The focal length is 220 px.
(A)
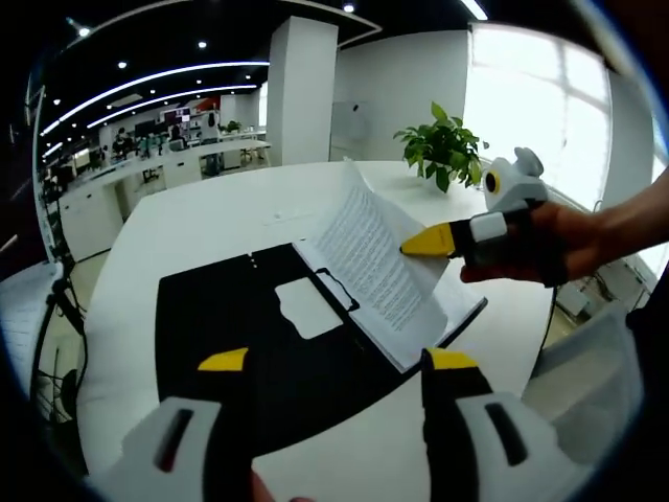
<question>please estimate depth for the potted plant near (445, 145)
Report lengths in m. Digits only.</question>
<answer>0.74</answer>
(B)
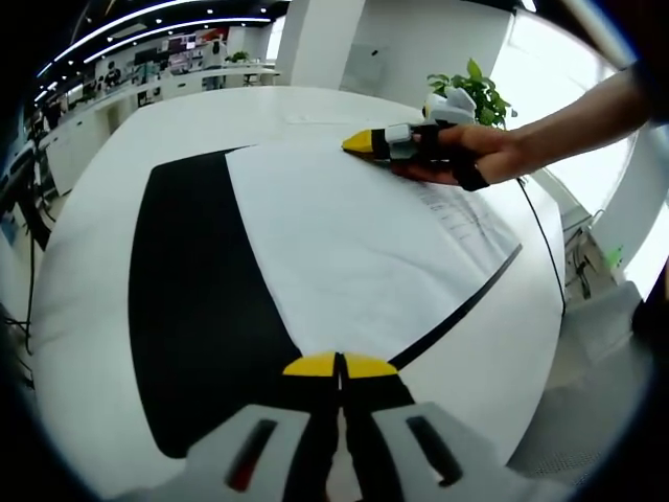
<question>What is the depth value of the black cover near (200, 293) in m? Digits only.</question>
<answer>0.13</answer>
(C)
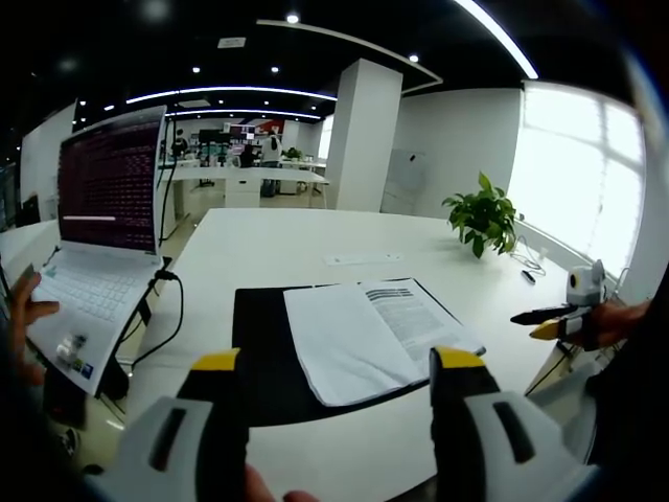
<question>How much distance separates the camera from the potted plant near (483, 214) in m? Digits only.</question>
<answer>0.83</answer>
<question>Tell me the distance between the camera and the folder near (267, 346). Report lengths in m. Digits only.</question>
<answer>0.34</answer>
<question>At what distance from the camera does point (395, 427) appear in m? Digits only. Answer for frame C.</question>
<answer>0.23</answer>
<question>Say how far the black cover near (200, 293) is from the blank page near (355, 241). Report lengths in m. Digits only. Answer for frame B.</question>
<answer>0.13</answer>
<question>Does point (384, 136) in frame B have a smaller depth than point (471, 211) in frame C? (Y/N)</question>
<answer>Y</answer>
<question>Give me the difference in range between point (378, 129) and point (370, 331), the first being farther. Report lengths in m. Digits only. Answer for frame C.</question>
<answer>2.31</answer>
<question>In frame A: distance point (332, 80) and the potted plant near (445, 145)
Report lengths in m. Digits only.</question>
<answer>2.55</answer>
